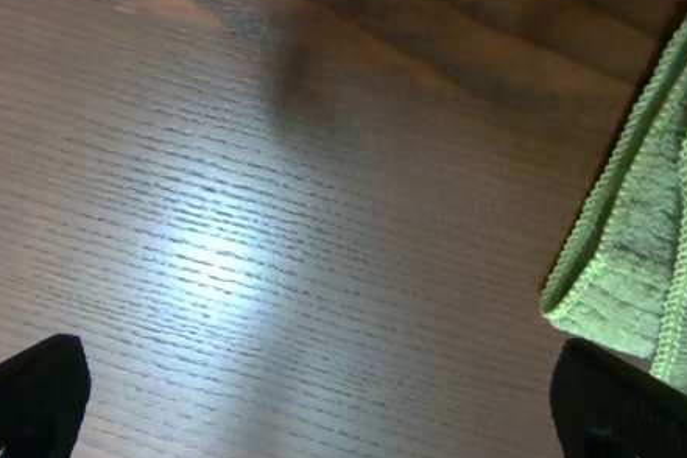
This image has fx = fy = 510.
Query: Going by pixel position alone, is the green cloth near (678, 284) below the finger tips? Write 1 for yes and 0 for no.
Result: 0.
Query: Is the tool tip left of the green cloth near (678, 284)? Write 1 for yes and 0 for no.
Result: 1
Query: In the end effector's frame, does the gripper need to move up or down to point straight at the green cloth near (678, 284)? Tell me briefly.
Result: It's down.
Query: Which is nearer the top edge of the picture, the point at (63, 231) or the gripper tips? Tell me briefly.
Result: The point at (63, 231) is nearer the top of the picture than the gripper tips.
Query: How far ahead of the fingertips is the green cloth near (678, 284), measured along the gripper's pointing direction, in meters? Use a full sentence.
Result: Counting only the direction the gripper points, the green cloth near (678, 284) is ahead of the jaw tips by 0.050 meters.
